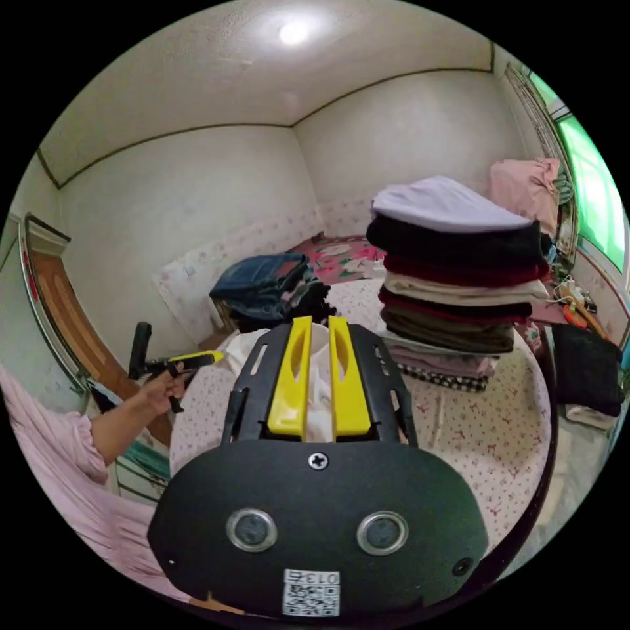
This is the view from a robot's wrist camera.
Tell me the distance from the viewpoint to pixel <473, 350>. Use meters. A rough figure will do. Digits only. 0.3
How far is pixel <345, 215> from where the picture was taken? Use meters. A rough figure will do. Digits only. 2.2
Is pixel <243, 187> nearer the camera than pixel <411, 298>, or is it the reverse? pixel <411, 298>
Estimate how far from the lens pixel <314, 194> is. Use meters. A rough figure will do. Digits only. 2.3
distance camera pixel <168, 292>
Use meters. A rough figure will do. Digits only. 1.3
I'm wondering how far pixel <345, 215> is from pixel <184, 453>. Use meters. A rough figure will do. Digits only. 2.7
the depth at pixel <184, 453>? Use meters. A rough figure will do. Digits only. 0.4
